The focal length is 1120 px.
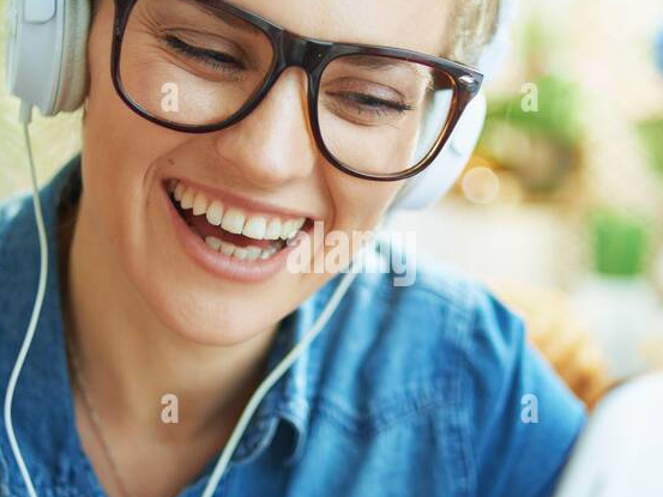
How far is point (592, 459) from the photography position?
439mm

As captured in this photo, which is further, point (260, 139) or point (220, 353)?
point (220, 353)

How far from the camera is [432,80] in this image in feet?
2.14

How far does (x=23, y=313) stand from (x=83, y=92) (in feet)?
0.53

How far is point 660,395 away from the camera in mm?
444

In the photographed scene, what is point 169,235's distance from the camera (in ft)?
2.17

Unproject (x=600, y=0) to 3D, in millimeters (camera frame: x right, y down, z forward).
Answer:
(717, -660, 3003)

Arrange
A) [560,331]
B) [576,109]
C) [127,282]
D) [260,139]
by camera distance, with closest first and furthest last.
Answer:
[260,139], [127,282], [560,331], [576,109]

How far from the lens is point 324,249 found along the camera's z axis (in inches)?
27.3

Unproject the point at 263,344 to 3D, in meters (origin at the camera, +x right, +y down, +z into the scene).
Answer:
(-0.05, 0.07, 0.80)

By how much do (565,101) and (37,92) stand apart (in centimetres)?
234

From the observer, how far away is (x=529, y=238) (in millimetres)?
2825

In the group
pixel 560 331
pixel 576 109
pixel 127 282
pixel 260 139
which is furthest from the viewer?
pixel 576 109

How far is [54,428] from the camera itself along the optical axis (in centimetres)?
74

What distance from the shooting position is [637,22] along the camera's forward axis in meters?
2.96

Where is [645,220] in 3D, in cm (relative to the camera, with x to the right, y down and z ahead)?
(81, -7, 287)

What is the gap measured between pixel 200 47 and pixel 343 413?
304 millimetres

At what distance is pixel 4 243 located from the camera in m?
0.77

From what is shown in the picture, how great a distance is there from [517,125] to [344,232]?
2.23 m

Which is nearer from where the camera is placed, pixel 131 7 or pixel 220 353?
pixel 131 7

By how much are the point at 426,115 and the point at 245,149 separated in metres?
0.12

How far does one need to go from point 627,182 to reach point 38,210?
244cm

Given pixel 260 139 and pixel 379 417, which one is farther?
pixel 379 417
